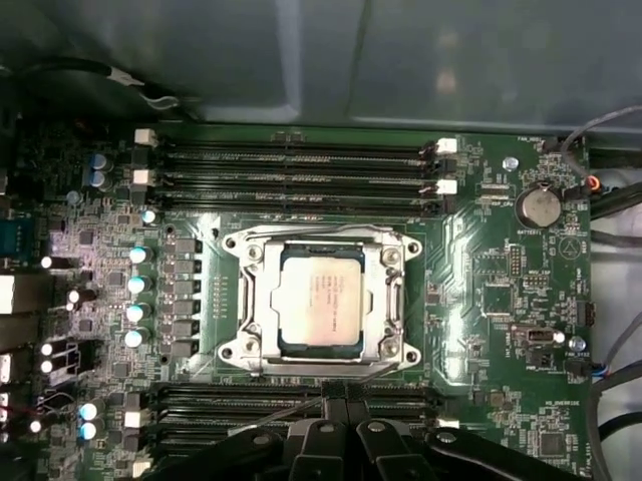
the point at (461, 201) depth: 8 inches.
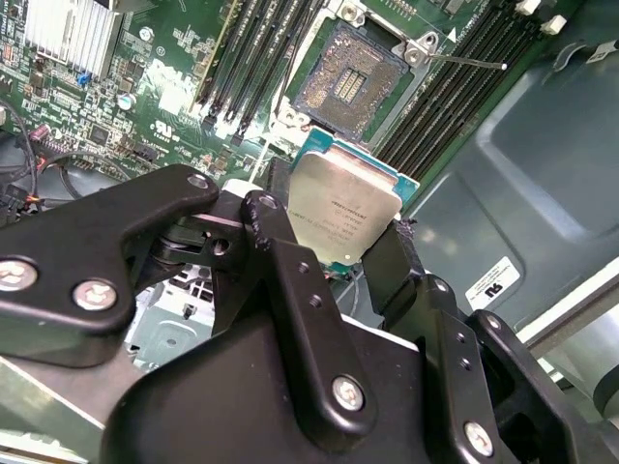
the point at (157, 333) depth: 10 inches.
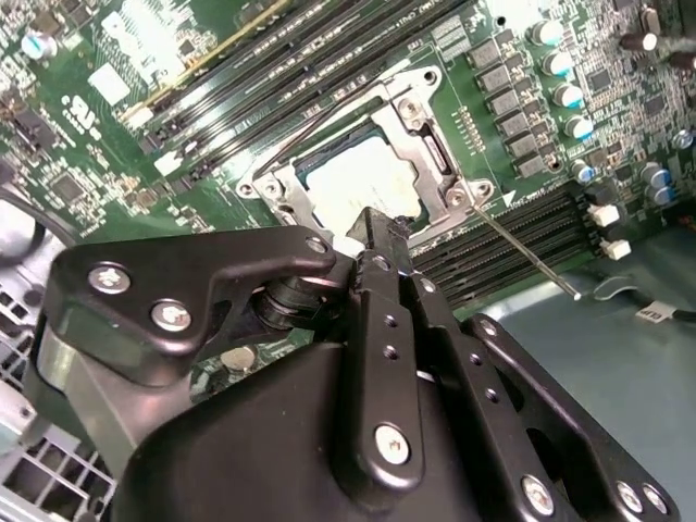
the point at (555, 387) depth: 4 inches.
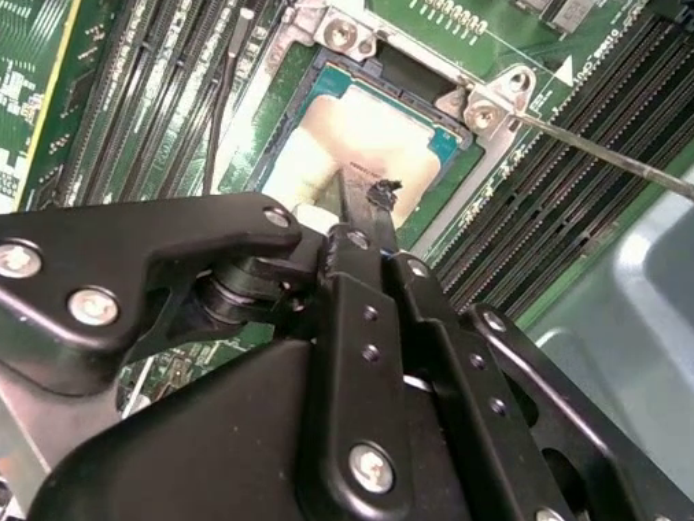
the point at (294, 118) depth: 6 inches.
